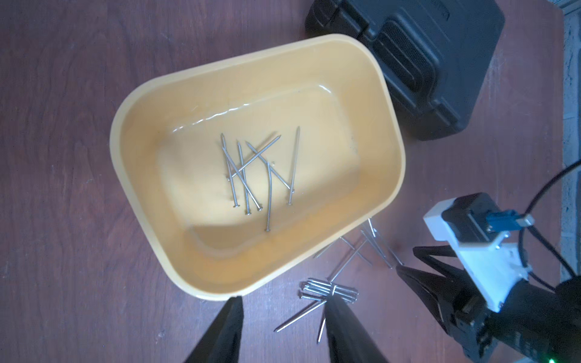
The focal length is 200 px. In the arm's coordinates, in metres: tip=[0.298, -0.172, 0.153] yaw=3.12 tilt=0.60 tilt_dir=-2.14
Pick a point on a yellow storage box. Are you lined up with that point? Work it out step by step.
Yellow storage box: at (371, 176)
Spot straight below the gripper: (243, 239)
Offset right in the image ≈ 0.148 m
Offset up in the image ≈ 0.067 m
Image right, in the arm's axes = (cos(yaw), sin(yaw)) = (cos(3.12), sin(3.12)) = (-1.000, 0.022)
Image up, in the arm's axes = (-sin(yaw), cos(yaw)) = (-0.022, -1.000)
Move = offset right · image right + offset up · image up = 0.148 · (-1.000, 0.022) + 0.067 · (-0.022, -1.000) = (-0.149, -0.064) m
Goal = tip + move = (0.298, -0.172) + (-0.149, -0.064) = (0.149, -0.236) m
Length of the move = √((-0.149)² + (-0.064)²) = 0.162 m
Lined up (within 0.02 m)? 0.162 ≥ 0.02, so no
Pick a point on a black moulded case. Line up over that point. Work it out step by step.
Black moulded case: at (424, 62)
Spot straight below the gripper: (243, 239)
Offset right in the image ≈ 0.196 m
Offset up in the image ≈ 0.189 m
Image right, in the arm's axes = (cos(yaw), sin(yaw)) = (cos(3.12), sin(3.12)) = (-1.000, 0.022)
Image up, in the arm's axes = (-sin(yaw), cos(yaw)) = (-0.022, -1.000)
Move = offset right · image right + offset up · image up = 0.196 · (-1.000, 0.022) + 0.189 · (-0.022, -1.000) = (-0.200, -0.185) m
Goal = tip + move = (0.298, -0.172) + (-0.200, -0.185) = (0.098, -0.357) m
Length of the move = √((-0.200)² + (-0.185)²) = 0.272 m
Already lined up (within 0.02 m)? 0.272 ≥ 0.02, so no
